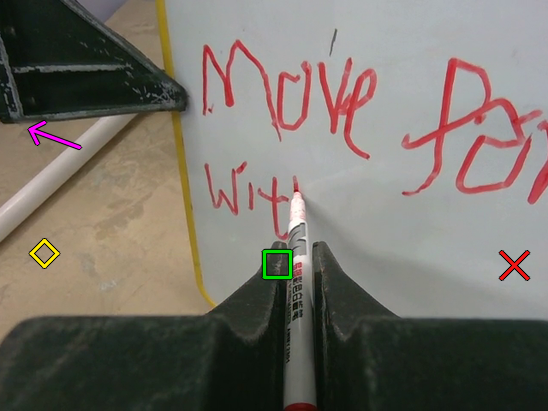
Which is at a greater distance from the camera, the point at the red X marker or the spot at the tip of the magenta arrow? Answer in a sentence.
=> The spot at the tip of the magenta arrow is deeper.
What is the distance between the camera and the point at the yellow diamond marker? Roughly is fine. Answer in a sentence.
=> I'd estimate 42cm.
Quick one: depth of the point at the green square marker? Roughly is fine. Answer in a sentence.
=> I'd estimate 11cm.
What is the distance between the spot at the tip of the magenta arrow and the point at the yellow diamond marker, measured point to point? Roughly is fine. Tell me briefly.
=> Looks like 22cm.
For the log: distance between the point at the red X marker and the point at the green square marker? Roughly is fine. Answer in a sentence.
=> That's roughly 12cm.
